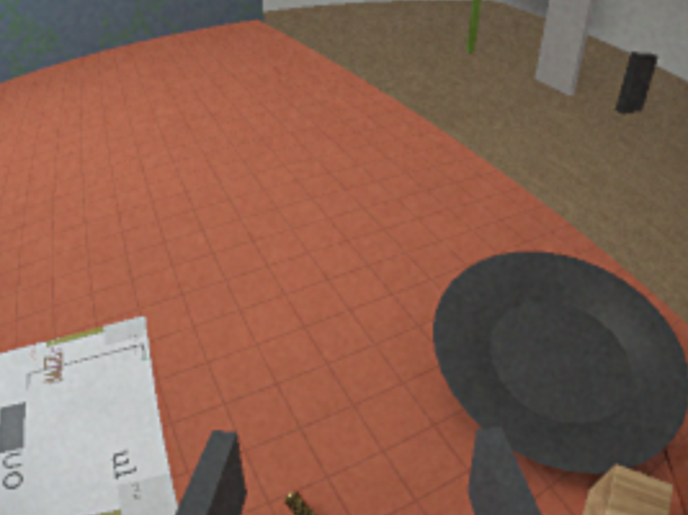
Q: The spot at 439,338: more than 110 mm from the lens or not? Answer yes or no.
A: yes
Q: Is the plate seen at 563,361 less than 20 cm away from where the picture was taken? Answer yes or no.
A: no
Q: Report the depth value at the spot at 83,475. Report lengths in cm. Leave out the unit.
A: 18.8
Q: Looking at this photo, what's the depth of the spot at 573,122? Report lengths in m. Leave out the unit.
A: 2.312
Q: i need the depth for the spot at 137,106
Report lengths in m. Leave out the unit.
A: 0.513
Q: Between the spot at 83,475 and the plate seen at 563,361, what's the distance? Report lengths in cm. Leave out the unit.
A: 25.4
